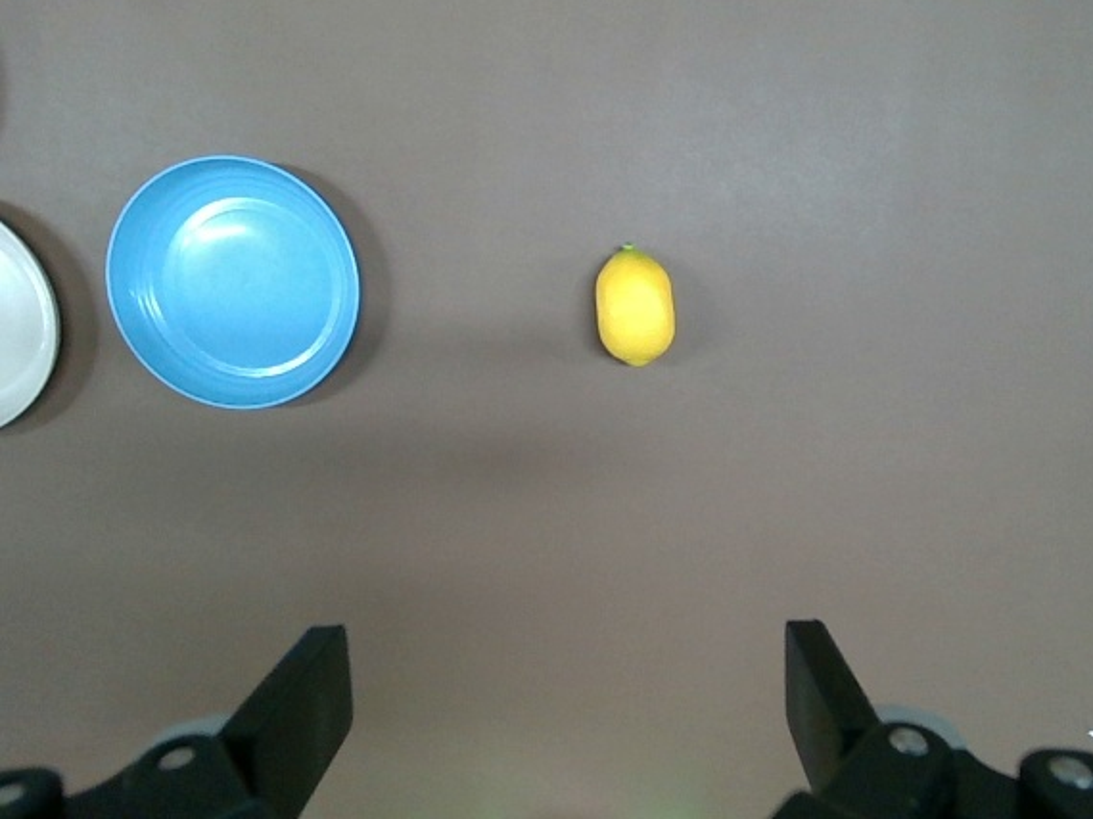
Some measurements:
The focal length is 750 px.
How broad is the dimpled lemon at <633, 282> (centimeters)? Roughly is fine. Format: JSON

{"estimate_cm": 6}

